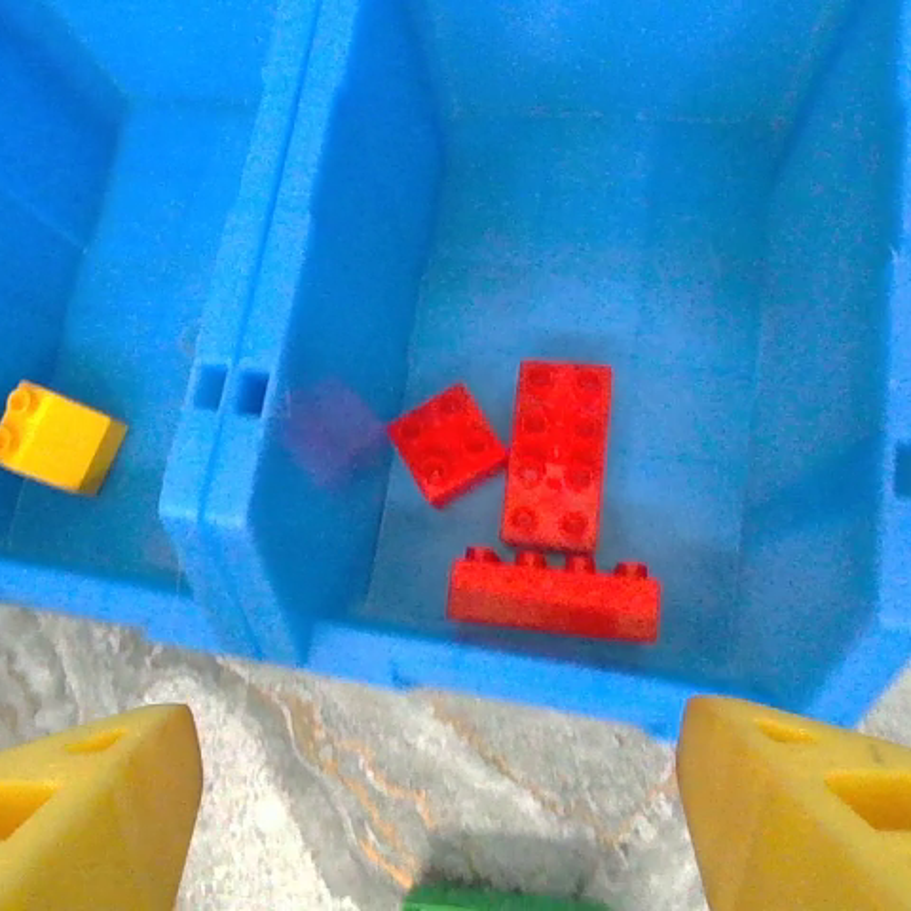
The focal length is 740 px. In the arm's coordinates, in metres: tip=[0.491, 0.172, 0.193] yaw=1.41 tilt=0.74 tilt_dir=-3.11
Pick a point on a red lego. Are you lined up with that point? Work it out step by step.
Red lego: at (443, 437)
Spot straight below the gripper: (512, 698)
Error right in the image ≈ -0.022 m
Error up in the image ≈ 0.086 m
Image right, in the arm's axes = (cos(yaw), sin(yaw)) = (cos(1.41), sin(1.41)) = (0.160, 0.987)
Image up, in the arm's axes = (-sin(yaw), cos(yaw)) = (-0.987, 0.160)
Move = error right * image right + error up * image up = -0.022 * (0.160, 0.987) + 0.086 * (-0.987, 0.160) = (-0.088, -0.008) m
New position = tip + move = (0.491, 0.172) + (-0.088, -0.008) = (0.403, 0.164) m
Length of the move = sqrt((-0.088)^2 + (-0.008)^2) = 0.088 m
Lined up (within 0.02 m)? 0.088 >= 0.02, so no
